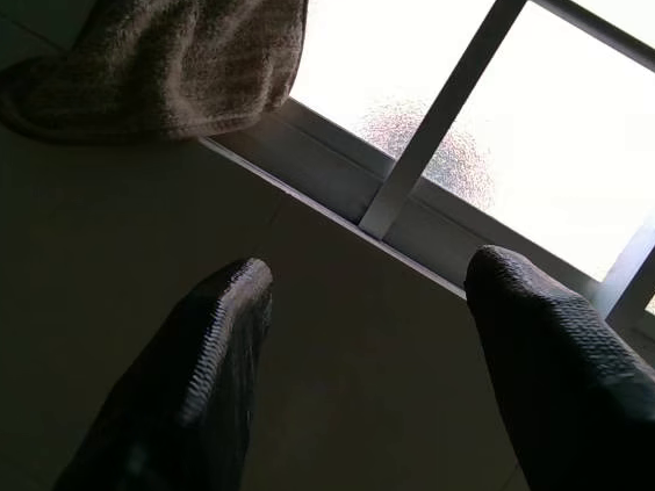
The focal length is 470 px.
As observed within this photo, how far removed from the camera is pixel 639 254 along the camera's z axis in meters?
0.326

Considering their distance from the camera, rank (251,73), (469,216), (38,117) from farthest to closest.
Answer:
(469,216) → (251,73) → (38,117)

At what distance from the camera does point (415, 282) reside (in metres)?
0.270

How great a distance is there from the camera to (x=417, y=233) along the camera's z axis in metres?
0.352

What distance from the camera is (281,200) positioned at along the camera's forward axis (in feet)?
0.887

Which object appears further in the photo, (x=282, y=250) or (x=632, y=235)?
(x=632, y=235)

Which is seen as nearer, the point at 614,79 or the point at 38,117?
the point at 38,117

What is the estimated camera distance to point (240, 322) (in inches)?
3.07

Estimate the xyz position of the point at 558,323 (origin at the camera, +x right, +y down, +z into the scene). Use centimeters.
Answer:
(3.4, 1.1, 6.8)

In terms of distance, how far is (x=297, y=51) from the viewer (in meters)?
0.323

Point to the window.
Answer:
(513, 106)

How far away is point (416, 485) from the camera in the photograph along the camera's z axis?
0.909 ft

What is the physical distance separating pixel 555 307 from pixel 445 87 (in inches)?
10.73

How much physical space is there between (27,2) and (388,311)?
0.275 metres

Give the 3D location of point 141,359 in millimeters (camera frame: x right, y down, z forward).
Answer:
(-26, 16, 65)

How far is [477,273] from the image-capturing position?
0.327ft

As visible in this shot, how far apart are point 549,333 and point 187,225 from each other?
237 millimetres

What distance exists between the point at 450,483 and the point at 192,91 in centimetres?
27.5
